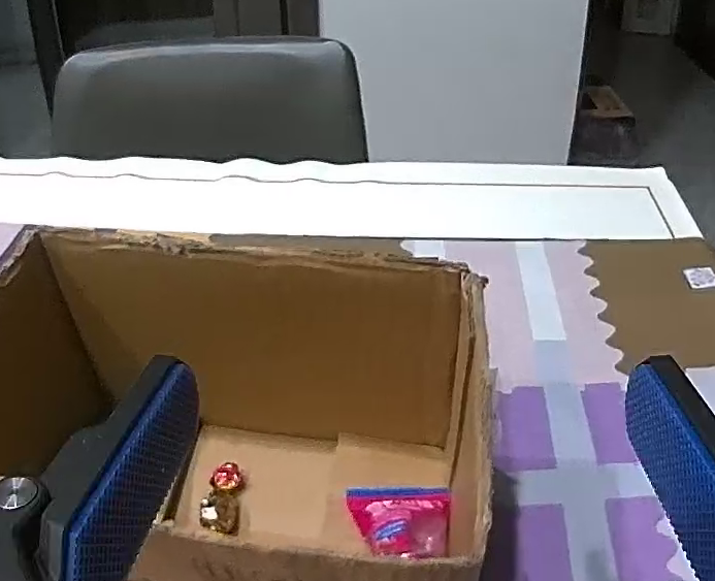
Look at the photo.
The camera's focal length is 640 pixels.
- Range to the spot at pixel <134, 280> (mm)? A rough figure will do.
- 325 mm
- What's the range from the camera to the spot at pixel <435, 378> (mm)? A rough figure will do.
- 340 mm
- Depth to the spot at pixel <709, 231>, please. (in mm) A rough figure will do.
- 1746 mm
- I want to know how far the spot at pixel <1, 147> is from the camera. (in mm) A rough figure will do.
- 1755 mm
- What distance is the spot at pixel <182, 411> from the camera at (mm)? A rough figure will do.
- 110 mm
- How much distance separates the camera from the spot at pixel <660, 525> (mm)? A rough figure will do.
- 333 mm
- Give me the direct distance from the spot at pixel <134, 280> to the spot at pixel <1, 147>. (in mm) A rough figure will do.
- 1802 mm
